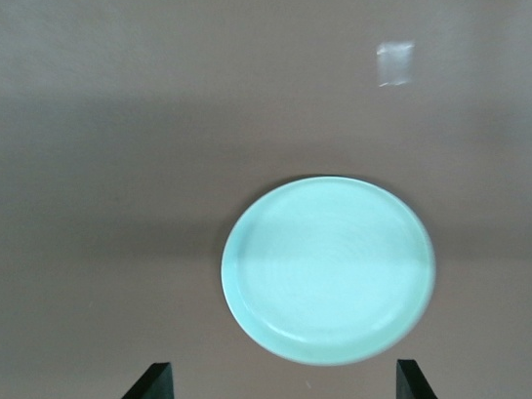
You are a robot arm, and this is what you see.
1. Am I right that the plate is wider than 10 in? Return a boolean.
false
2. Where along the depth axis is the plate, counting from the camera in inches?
~14 in
